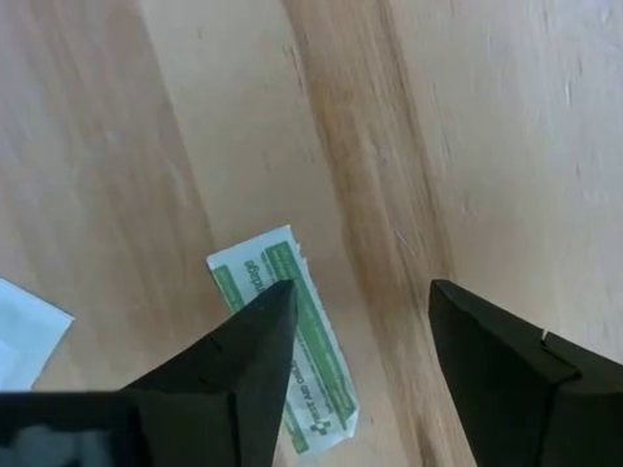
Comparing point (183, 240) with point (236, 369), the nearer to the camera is point (236, 369).
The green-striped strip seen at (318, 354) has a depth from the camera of 4.4 inches.
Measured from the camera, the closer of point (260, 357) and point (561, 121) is point (260, 357).
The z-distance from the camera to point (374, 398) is 4.5 inches.
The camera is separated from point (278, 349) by 3.4 inches.
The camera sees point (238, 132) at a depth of 3.9 inches.
